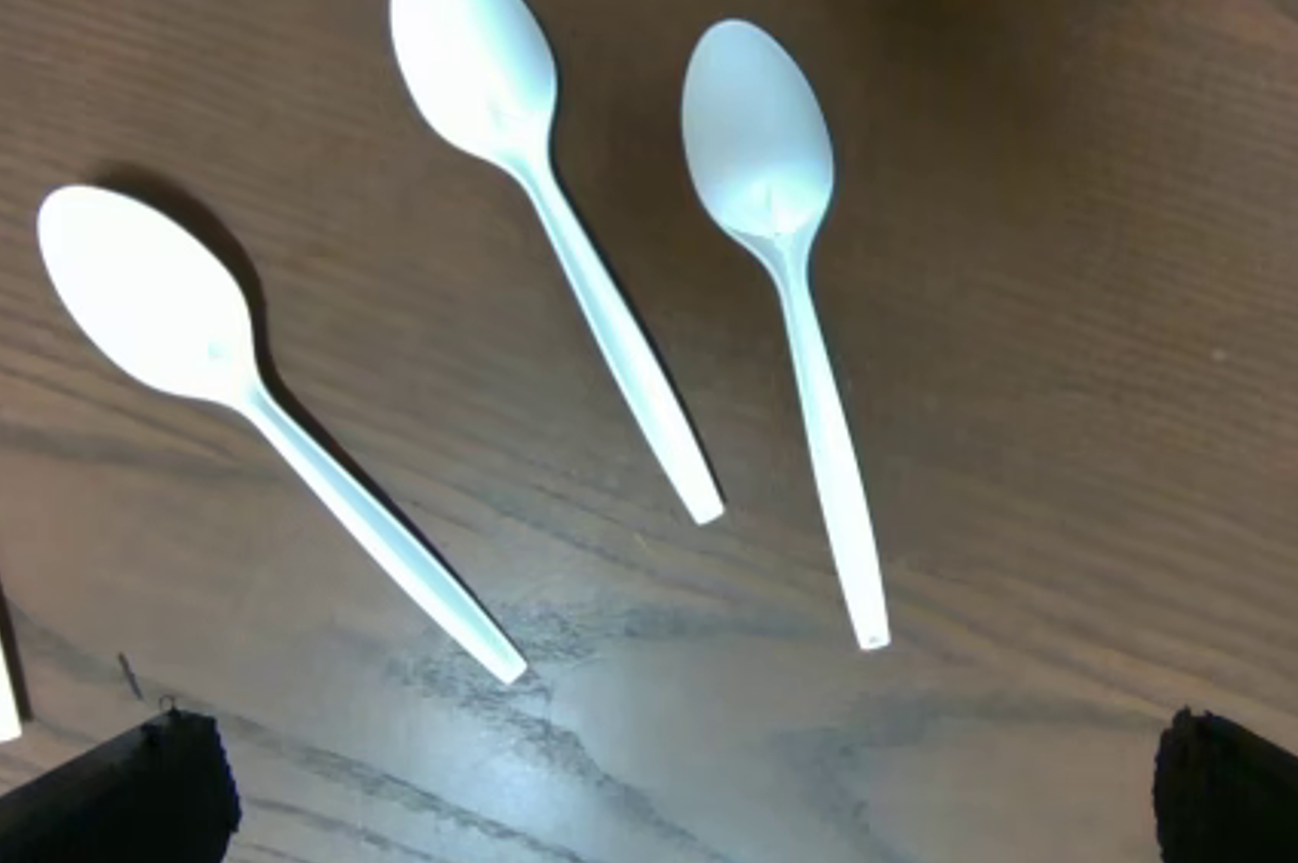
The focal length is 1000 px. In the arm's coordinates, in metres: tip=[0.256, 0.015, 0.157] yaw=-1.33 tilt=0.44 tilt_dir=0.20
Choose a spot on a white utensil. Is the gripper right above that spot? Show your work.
White utensil: pixel (479, 74)
Spot straight below the gripper: (663, 538)
Gap right in the image ≈ -0.049 m
Gap up in the image ≈ 0.121 m
Image right, in the arm's axes = (cos(yaw), sin(yaw)) = (cos(-1.33), sin(-1.33)) = (0.238, -0.971)
Image up, in the arm's axes = (-sin(yaw), cos(yaw)) = (0.971, 0.238)
Move = gap right × image right + gap up × image up = -0.049 × (0.238, -0.971) + 0.121 × (0.971, 0.238) = (0.106, 0.076) m
Goal = tip + move = (0.256, 0.015) + (0.106, 0.076) = (0.362, 0.091) m
Length of the move = √(0.106² + 0.076²) = 0.130 m
Lined up (within 0.02 m)? 0.130 ≥ 0.02, so no
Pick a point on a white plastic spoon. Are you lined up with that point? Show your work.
White plastic spoon: pixel (145, 289)
Spot straight below the gripper: (663, 538)
Gap right in the image ≈ -0.134 m
Gap up in the image ≈ 0.065 m
Image right, in the arm's axes = (cos(yaw), sin(yaw)) = (cos(-1.33), sin(-1.33)) = (0.238, -0.971)
Image up, in the arm's axes = (-sin(yaw), cos(yaw)) = (0.971, 0.238)
Move = gap right × image right + gap up × image up = -0.134 × (0.238, -0.971) + 0.065 × (0.971, 0.238) = (0.031, 0.146) m
Goal = tip + move = (0.256, 0.015) + (0.031, 0.146) = (0.287, 0.161) m
Length of the move = √(0.031² + 0.146²) = 0.149 m
Lined up (within 0.02 m)? 0.149 ≥ 0.02, so no
